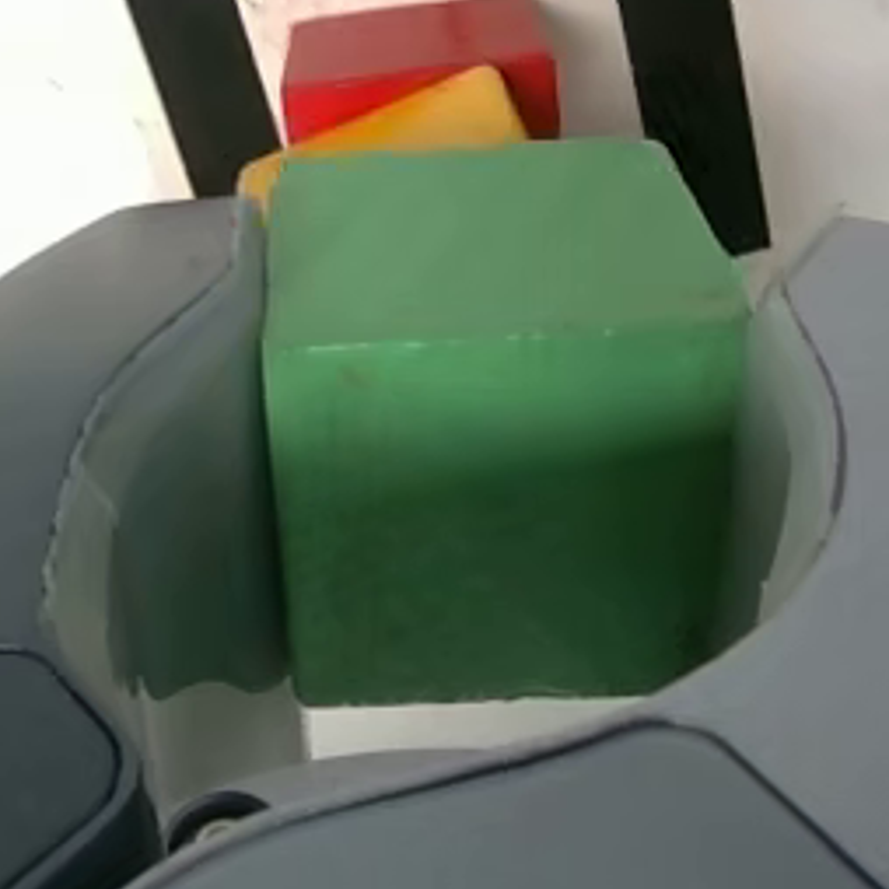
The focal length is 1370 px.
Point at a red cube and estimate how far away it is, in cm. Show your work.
Position in the image: (355, 61)
Edges: (284, 69), (554, 66)
Span in pixels = sqrt((554 - 284)^2 + (69 - 66)^2) = 270 px
Real span: about 4.0 cm
Distance = focal length * real span / span in pixels = 1370 * 4.0 / 270 = 20.3 cm
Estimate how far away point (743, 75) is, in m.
0.233
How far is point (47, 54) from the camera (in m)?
0.238
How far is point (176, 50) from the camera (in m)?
0.237
